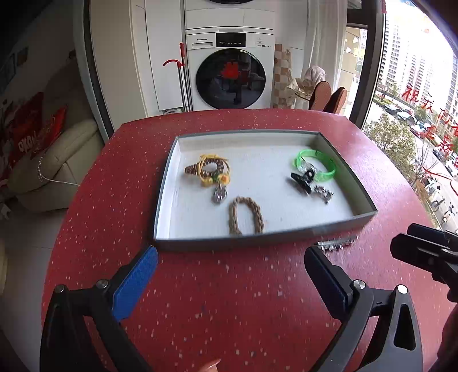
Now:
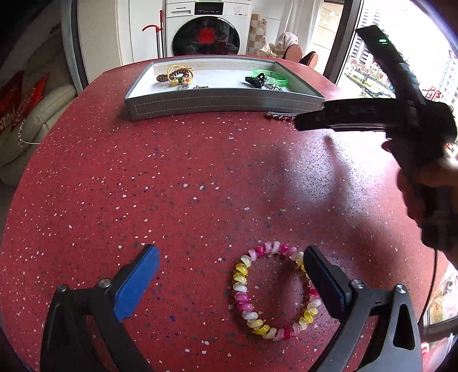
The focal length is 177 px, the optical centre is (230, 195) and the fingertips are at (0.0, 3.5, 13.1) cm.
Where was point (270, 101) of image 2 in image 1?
[322, 230]
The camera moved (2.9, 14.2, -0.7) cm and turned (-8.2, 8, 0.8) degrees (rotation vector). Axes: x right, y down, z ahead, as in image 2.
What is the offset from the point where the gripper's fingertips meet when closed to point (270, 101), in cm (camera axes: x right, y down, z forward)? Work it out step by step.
Same point in image 1: (322, 230)
Lens distortion: too large to triangulate
Estimated depth ≈ 21.5 cm
Right of the camera ≈ 5.5 cm
Down from the camera ≈ -13.0 cm
Offset = (right, down, depth) - fingertips = (5.5, -13.0, 21.5) - (0.0, 3.5, 13.1) = (5.5, -16.5, 8.4) cm
Between the fingers? no
